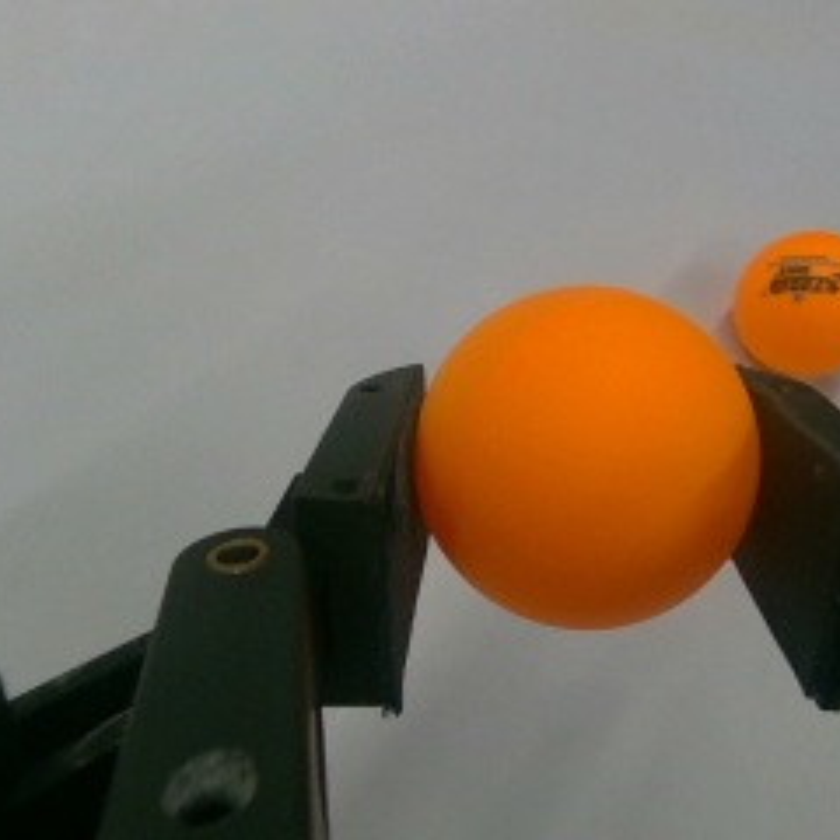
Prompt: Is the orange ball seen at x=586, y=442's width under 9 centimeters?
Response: Yes.

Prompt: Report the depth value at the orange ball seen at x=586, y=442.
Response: About 8.0 centimeters.

